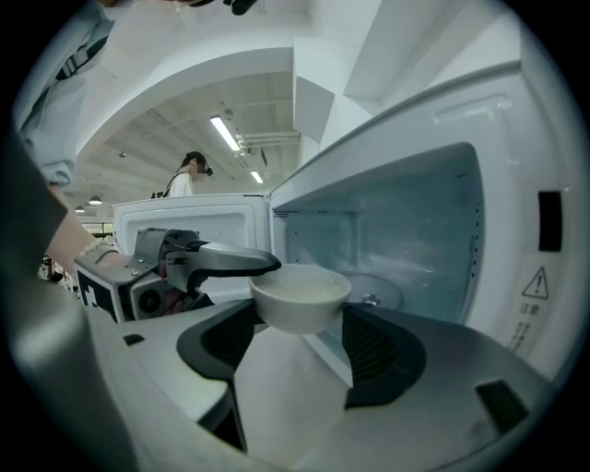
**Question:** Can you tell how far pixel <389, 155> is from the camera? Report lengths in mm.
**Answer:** 65 mm

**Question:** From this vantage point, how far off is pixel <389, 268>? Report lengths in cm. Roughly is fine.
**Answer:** 31 cm

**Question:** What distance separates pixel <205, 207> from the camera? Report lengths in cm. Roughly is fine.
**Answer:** 23 cm

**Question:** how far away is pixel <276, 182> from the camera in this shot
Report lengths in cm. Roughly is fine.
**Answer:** 451 cm

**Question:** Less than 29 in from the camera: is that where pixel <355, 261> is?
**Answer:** Yes

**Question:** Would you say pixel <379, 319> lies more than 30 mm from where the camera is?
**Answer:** Yes

